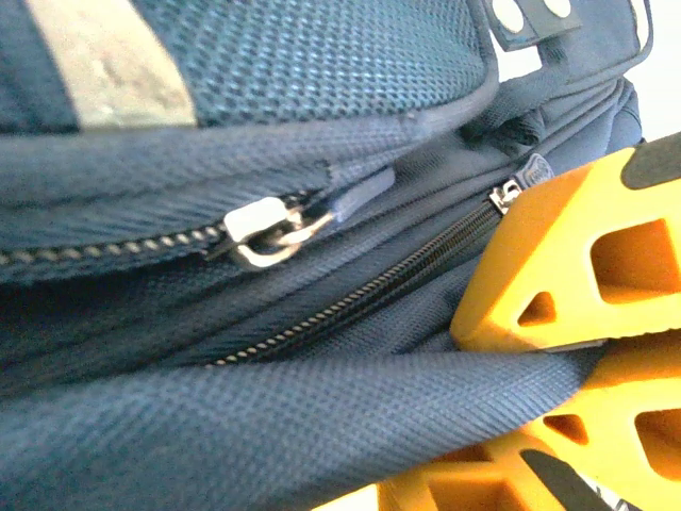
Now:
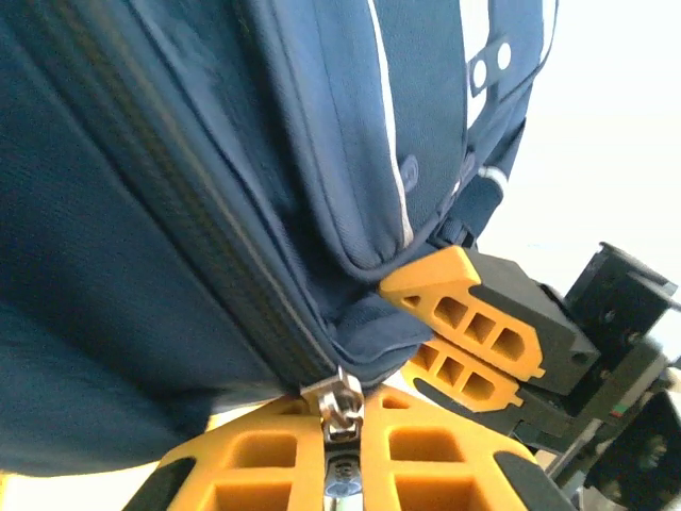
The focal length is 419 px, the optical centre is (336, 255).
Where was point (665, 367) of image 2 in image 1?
out of view
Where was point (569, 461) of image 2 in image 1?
out of view
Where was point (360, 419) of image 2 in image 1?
moved
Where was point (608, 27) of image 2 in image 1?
out of view
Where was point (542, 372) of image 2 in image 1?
out of view
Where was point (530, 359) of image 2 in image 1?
out of view
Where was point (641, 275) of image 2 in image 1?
out of view
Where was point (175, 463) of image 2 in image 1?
on the gripper
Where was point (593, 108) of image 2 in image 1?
out of view
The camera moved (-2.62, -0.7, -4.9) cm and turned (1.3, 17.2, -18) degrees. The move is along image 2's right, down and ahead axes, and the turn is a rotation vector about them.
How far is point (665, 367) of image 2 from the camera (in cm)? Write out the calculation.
Match in image 1: out of view, so can't triangulate
Depth ≈ 13.4 cm
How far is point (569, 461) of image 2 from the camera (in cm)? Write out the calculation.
Match in image 1: out of view, so can't triangulate
Depth ≈ 14.9 cm
